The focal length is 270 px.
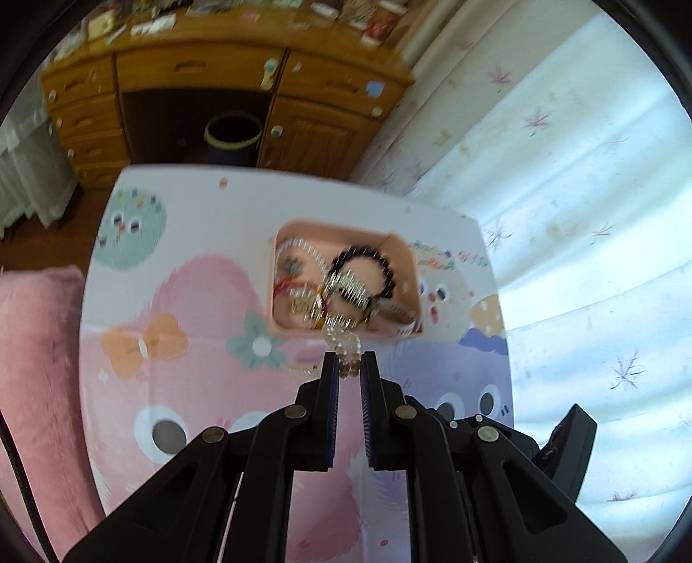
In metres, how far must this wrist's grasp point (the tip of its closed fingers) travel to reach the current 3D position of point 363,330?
0.19

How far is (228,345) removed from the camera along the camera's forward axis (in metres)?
0.27

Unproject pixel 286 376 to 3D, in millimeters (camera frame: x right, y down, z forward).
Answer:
(-64, 91, 280)

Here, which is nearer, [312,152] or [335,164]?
[312,152]

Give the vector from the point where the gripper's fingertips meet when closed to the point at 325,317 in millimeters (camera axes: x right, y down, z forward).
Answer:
(-22, -7, 181)

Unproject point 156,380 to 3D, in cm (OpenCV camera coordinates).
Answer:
(-20.1, 9.3, 22.1)

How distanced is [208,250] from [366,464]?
322mm

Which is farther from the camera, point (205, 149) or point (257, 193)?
point (205, 149)

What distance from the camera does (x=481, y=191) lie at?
1.574 ft

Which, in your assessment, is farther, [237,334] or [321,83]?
[321,83]

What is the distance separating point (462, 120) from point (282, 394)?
0.57 meters

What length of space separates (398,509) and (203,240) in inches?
17.18

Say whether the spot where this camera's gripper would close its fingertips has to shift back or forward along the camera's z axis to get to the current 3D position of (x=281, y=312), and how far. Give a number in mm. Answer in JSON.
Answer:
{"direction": "forward", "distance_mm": 165}

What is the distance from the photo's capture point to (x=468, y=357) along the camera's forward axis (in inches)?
15.23

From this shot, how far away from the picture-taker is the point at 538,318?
371 mm

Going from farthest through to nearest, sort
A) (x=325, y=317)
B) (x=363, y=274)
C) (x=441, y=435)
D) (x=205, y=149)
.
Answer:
(x=205, y=149)
(x=363, y=274)
(x=325, y=317)
(x=441, y=435)

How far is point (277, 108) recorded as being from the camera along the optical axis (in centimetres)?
60.3

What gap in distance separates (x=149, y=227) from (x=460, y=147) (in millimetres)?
533

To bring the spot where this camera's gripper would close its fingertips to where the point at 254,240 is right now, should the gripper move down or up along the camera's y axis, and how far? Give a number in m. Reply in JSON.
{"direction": "up", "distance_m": 0.100}

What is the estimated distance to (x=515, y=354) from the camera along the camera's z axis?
0.41 meters

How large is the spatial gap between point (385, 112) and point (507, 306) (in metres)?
0.62

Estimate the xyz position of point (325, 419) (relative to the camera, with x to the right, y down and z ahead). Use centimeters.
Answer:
(-0.6, 4.0, 7.9)

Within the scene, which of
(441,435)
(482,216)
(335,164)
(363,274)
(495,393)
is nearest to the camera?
(441,435)

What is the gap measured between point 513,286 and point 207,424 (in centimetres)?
52.9

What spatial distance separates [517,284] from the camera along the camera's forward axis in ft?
1.38

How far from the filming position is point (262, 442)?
6.4 cm

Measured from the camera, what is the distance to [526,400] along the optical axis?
37.8 centimetres
